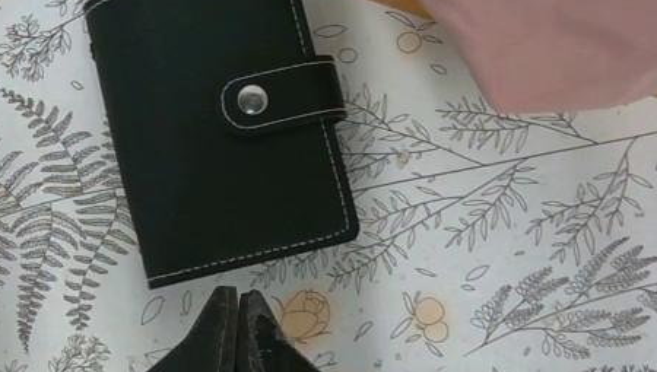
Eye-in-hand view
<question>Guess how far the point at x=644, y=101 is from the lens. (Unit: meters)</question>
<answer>about 0.240 m</answer>
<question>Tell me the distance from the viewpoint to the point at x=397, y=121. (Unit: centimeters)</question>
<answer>about 23.5 cm</answer>
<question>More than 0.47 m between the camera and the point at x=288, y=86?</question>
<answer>nope</answer>
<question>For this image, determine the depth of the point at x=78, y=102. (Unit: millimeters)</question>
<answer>about 229 mm</answer>
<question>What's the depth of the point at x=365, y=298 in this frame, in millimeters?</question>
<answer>about 229 mm</answer>
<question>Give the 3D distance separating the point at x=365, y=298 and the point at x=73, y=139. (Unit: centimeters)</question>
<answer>about 12.3 cm</answer>
